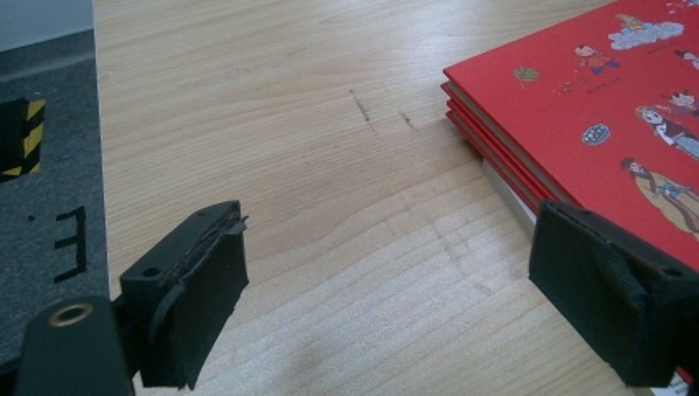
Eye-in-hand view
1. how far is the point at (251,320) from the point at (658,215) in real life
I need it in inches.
6.4 in.
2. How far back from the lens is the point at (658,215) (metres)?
0.130 m.
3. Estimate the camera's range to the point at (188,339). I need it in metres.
0.069 m.
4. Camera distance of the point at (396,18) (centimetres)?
26.6 cm.
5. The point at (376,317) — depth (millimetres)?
149 mm.
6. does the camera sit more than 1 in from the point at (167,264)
Yes.
